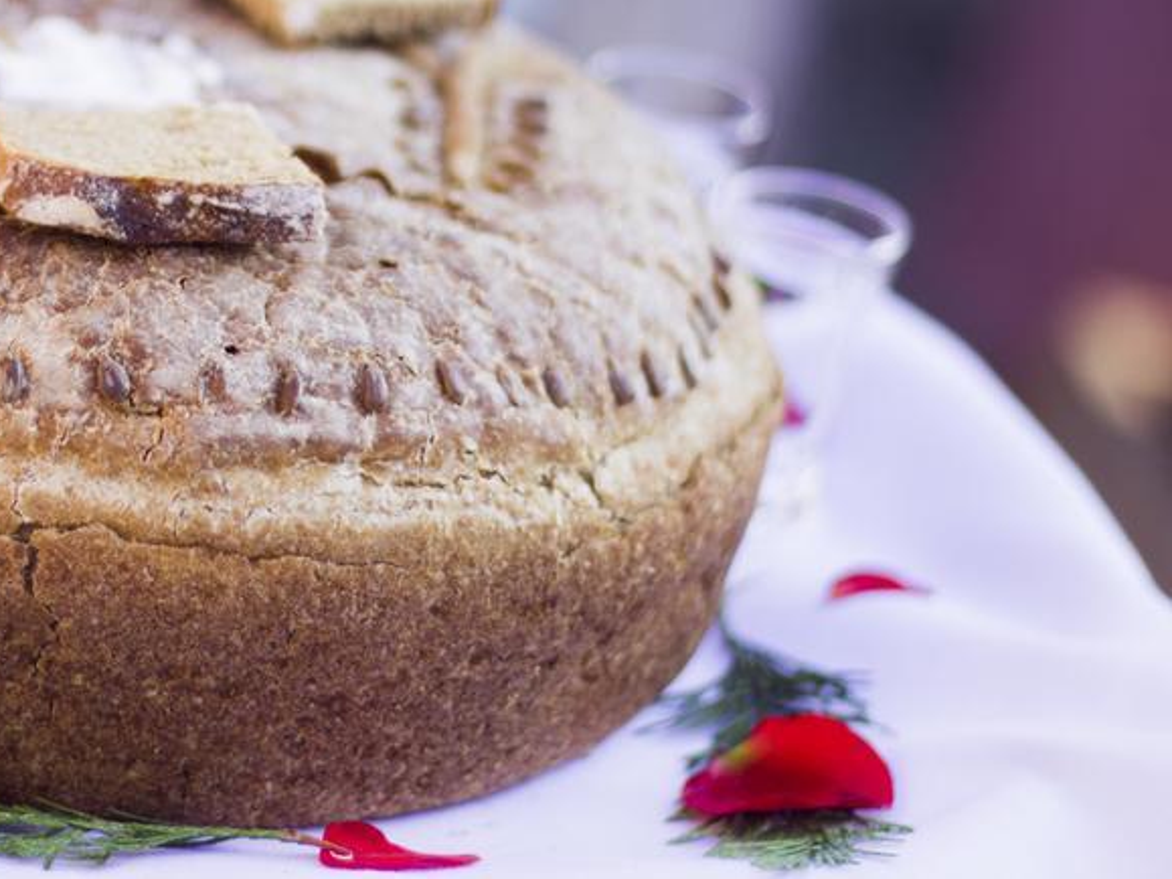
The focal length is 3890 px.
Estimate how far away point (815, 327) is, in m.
0.907
